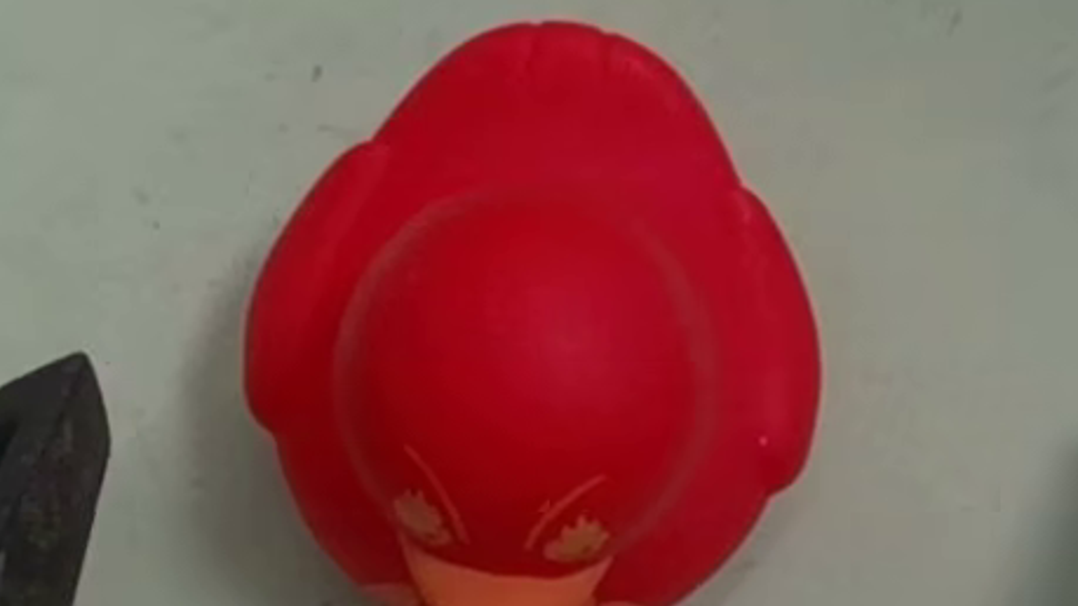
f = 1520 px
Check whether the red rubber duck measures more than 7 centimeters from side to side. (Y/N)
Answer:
N.
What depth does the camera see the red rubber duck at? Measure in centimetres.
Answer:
9.6
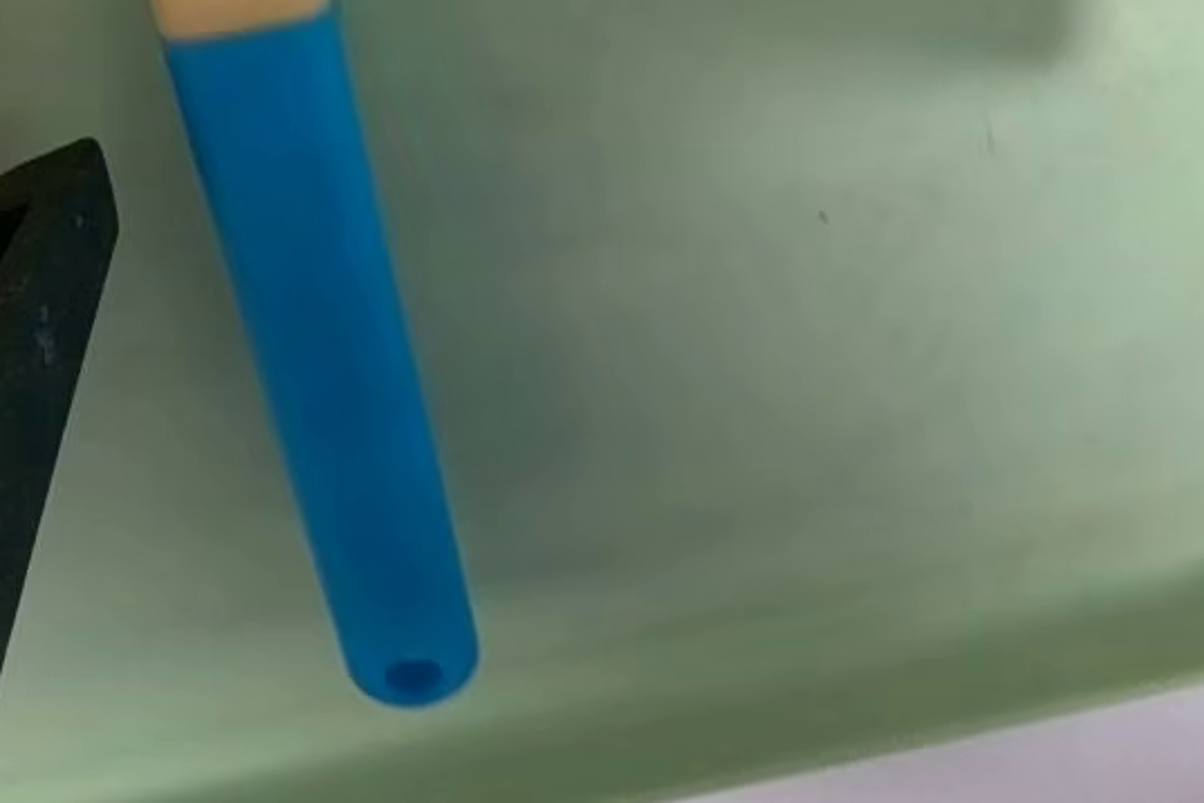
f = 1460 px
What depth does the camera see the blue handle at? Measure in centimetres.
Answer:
11.7
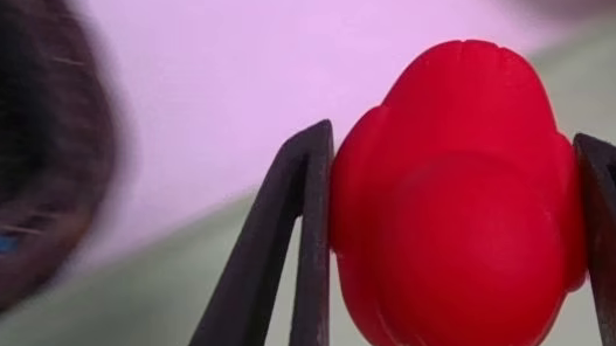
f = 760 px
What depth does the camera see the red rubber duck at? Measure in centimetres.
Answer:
8.1
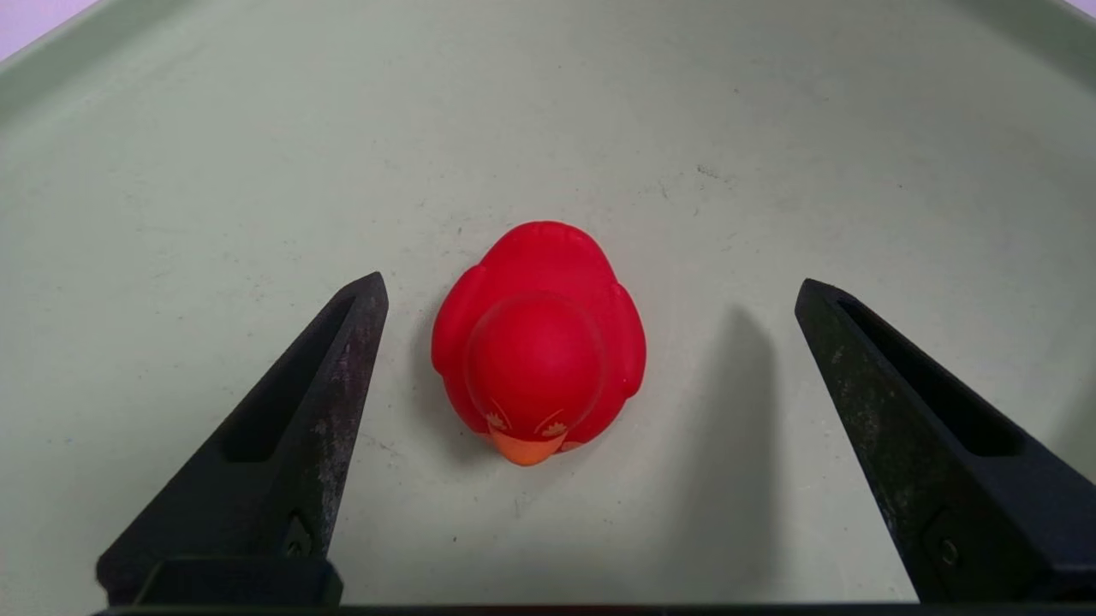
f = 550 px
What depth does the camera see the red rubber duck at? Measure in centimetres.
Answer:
9.4
